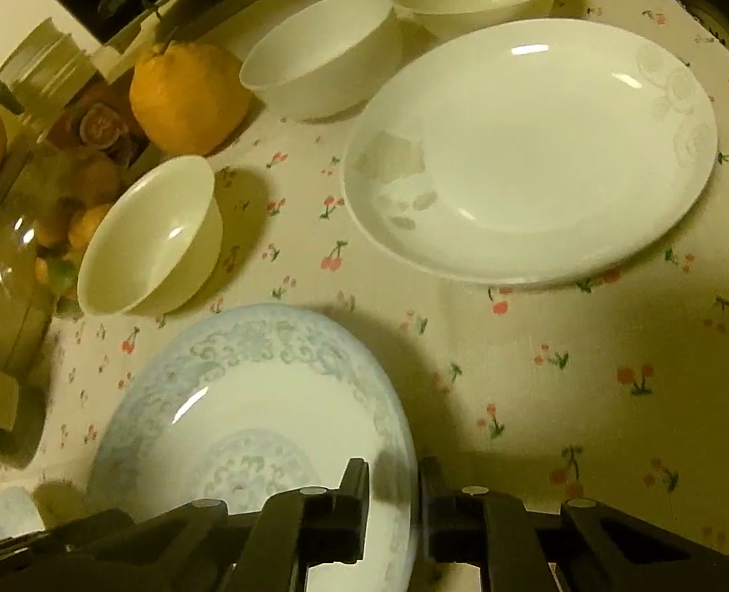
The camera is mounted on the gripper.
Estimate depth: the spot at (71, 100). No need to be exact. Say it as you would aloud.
Thirty-four centimetres.
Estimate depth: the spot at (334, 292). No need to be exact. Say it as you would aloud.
Twenty-four centimetres.
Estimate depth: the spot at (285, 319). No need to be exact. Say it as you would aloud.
Eighteen centimetres.
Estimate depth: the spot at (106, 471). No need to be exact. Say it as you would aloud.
Nineteen centimetres.
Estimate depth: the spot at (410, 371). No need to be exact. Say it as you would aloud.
Twenty centimetres.
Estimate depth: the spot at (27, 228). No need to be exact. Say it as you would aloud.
Thirty-one centimetres.
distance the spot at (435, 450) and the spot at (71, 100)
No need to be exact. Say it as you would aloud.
Thirty-nine centimetres.
